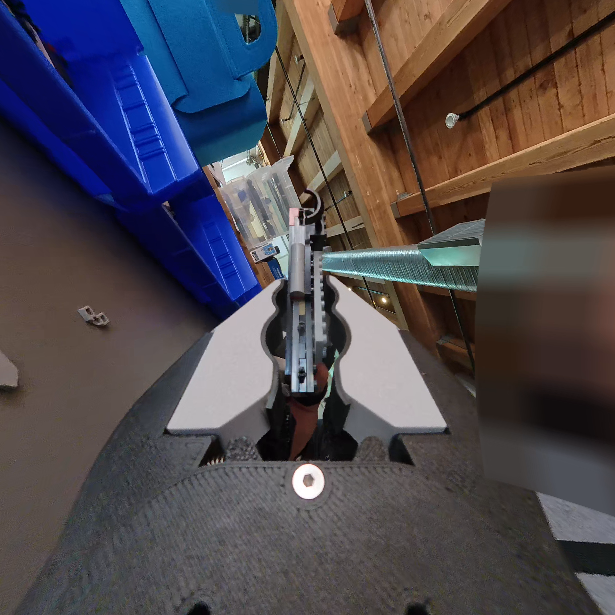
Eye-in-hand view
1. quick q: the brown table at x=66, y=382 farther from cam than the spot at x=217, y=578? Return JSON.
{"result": true}
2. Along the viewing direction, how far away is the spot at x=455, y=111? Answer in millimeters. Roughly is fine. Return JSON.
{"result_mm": 2620}
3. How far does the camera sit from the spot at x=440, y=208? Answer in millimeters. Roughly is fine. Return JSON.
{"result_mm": 3353}
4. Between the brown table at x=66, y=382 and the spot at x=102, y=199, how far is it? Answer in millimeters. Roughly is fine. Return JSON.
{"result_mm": 198}
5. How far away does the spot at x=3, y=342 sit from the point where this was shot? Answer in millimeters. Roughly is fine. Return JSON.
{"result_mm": 110}
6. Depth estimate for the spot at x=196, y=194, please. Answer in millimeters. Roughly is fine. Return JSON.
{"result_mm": 551}
